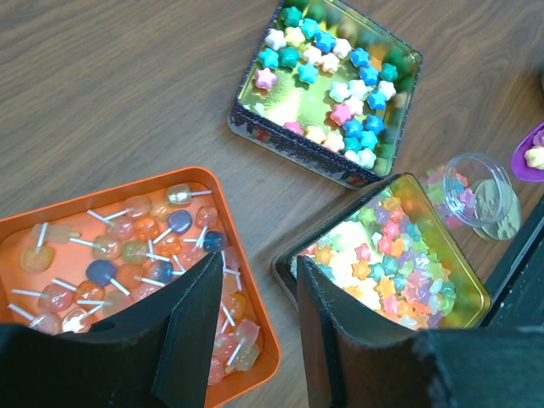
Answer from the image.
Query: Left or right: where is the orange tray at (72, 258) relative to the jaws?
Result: Left.
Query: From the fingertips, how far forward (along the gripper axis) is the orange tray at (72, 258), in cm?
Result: Roughly 7.4 centimetres.
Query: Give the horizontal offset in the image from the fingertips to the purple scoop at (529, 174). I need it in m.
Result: Right 0.251 metres.
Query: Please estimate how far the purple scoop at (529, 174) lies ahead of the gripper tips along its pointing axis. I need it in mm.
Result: Roughly 149 millimetres.
